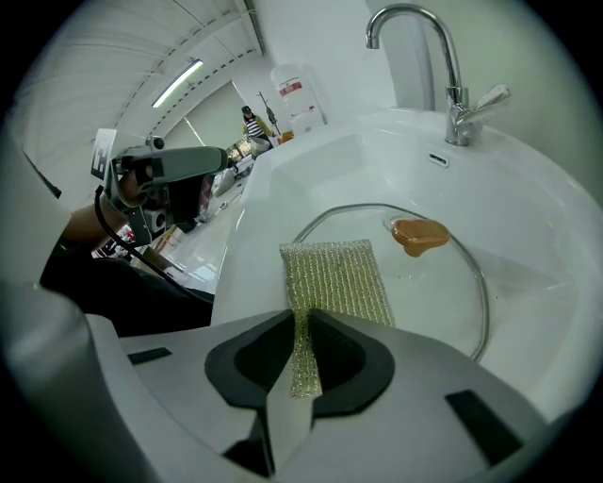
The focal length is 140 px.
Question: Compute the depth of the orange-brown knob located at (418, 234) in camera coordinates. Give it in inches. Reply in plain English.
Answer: Depth: 5.0 inches.

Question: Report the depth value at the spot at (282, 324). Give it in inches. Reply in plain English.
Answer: The depth is 3.4 inches.

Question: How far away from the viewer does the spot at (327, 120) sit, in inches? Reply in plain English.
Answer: Roughly 41.3 inches from the viewpoint.

